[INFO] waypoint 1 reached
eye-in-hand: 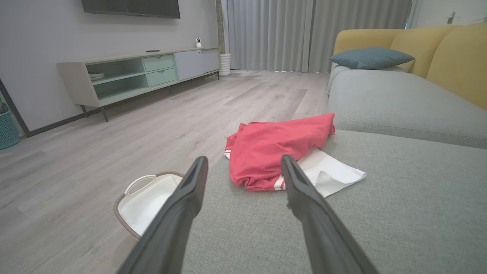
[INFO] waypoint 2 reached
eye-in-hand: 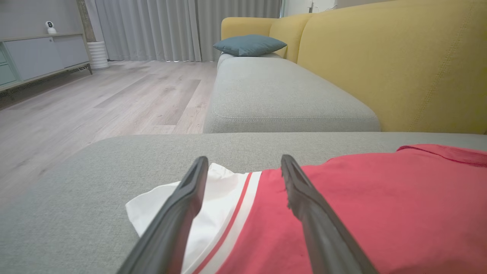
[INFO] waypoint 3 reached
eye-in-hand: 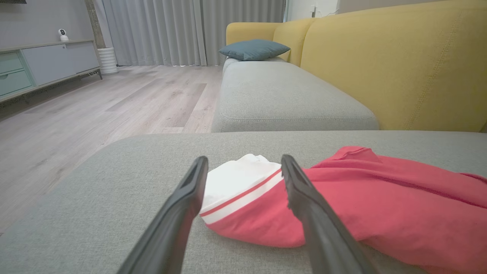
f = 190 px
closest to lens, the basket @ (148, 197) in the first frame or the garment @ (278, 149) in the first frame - the garment
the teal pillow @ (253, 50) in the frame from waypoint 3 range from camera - 5.0 ft
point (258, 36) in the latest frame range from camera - 8.2 ft
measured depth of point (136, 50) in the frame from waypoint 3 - 10.8 ft
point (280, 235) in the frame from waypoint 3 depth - 0.6 ft
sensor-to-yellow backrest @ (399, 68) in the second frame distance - 1.8 ft
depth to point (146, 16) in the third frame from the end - 6.8 ft
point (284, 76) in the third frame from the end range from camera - 10.4 ft
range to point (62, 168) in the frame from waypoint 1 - 3.4 ft
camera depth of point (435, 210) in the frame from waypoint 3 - 0.5 ft
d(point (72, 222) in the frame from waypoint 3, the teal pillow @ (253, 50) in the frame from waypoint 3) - 5.3 ft
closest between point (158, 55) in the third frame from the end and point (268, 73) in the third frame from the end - point (158, 55) in the third frame from the end
